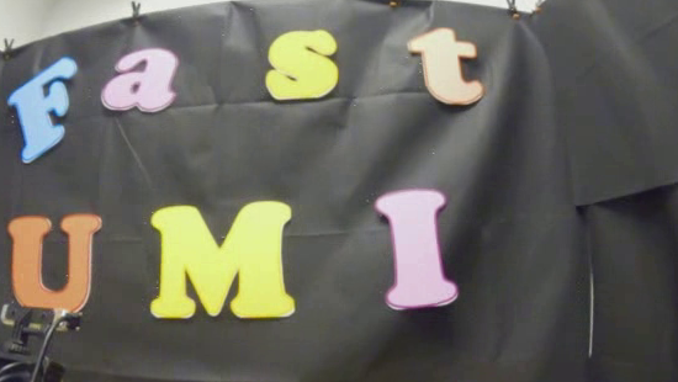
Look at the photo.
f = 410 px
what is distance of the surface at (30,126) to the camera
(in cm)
Approx. 90.8cm.

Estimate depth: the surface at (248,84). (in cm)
Approx. 99.8cm.

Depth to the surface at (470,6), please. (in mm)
Approx. 1068mm.

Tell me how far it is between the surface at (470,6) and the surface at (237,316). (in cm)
Approx. 119.6cm.

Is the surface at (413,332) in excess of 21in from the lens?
Yep.

